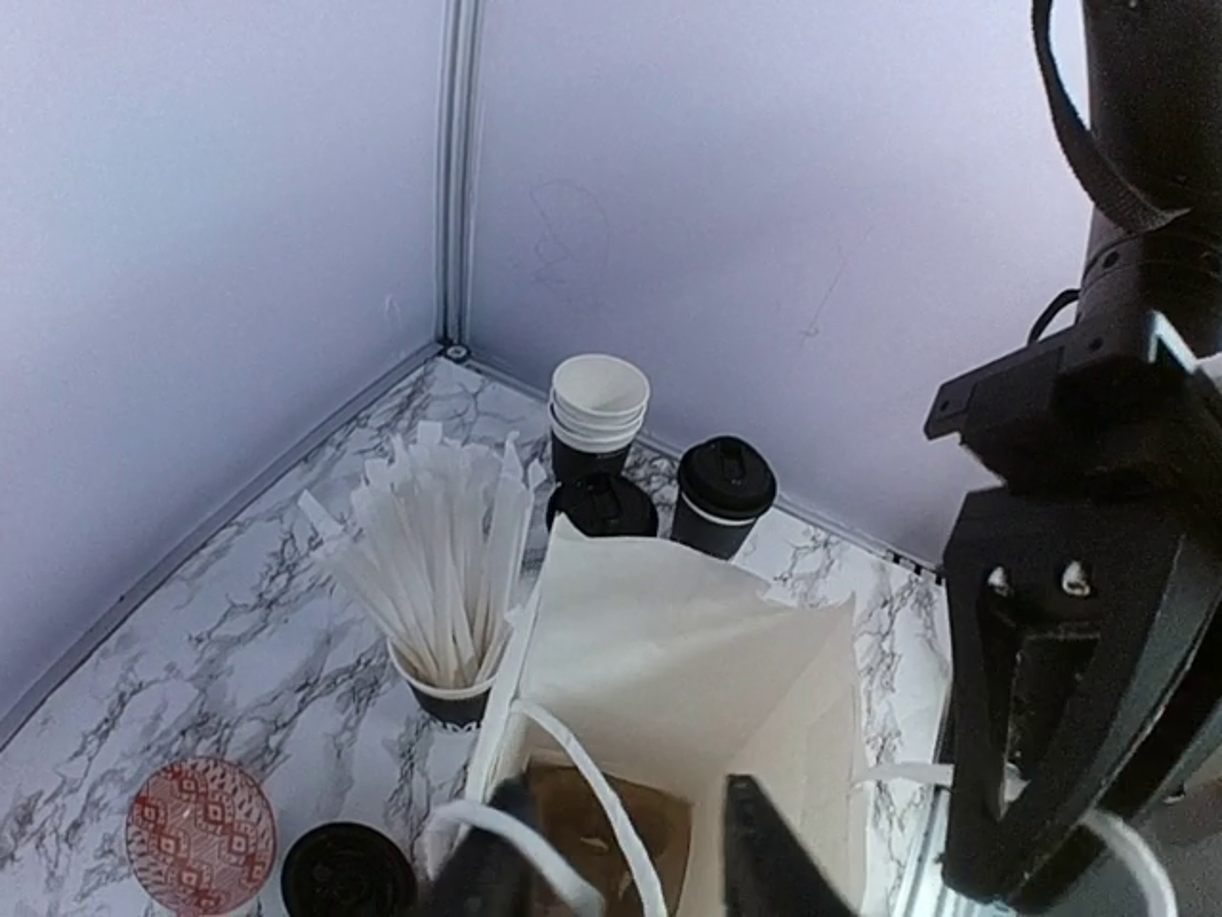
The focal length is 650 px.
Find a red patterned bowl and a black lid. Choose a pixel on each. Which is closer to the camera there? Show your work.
Red patterned bowl: pixel (201, 826), depth ~ 35.8 cm
Black lid: pixel (728, 478), depth ~ 54.7 cm
Comparison: 35.8 < 54.7
Closer: red patterned bowl
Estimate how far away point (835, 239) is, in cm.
57.6
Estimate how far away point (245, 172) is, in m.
0.454
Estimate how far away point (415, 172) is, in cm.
65.9
